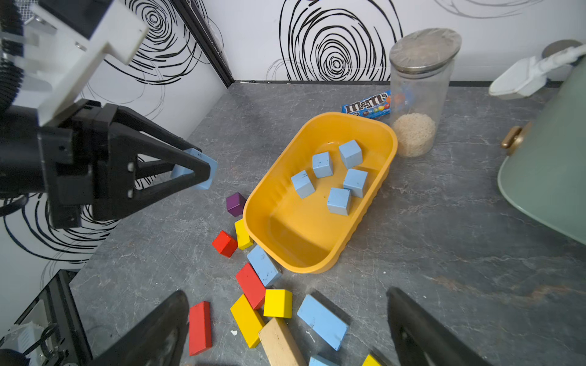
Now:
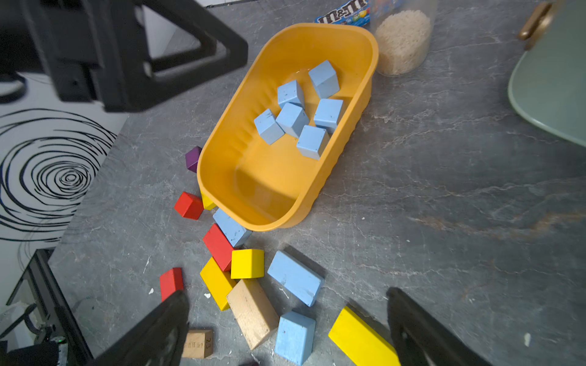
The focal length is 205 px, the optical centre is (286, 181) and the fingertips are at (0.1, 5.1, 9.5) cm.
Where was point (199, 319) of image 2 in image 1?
[223, 356]
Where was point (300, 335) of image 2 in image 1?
out of view
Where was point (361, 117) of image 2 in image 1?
[381, 186]
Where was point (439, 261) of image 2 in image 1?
[453, 318]
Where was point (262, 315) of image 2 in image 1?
[294, 354]
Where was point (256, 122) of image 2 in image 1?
[293, 180]
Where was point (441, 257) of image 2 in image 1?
[454, 315]
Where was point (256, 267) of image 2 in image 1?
[287, 307]
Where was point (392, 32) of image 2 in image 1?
[406, 127]
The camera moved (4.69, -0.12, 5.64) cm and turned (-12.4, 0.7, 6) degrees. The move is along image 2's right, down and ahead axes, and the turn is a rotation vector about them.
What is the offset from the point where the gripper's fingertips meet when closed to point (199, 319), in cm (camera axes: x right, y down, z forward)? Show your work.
Match in image 1: (223, 356)
Lens distortion: small
Without the rotation = (223, 356) rotated by (12.4, -0.7, -6) degrees = (243, 295)
Disparity in x = 243 − 199 = 44 px
Pixels from centre = 243 − 286 = -43 px
Depth = (focal length × move right − pixels from centre × move ahead) / disparity = (205 × 4.69 − (-43) × 5.64) / 44 = (961.45 − (-242.52)) / 44 = 1203.97 / 44 = 27.4 cm
Right of the camera ≈ -11.6 cm
Down from the camera ≈ 17.2 cm
Offset = (right, down, depth) − fingertips = (-11.6, 17.2, 27.4) − (0.1, 5.1, 9.5) = (-11.7, 12.1, 17.9) cm
Between the fingers? no
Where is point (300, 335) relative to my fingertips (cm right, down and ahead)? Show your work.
Match in image 1: out of view, so can't triangulate
Estimated depth ≈ 19.4 cm
Right of the camera ≈ 1.3 cm
Down from the camera ≈ 13.6 cm
Offset = (right, down, depth) − fingertips = (1.3, 13.6, 19.4) − (0.1, 5.1, 9.5) = (1.2, 8.5, 9.9) cm
Between the fingers? no
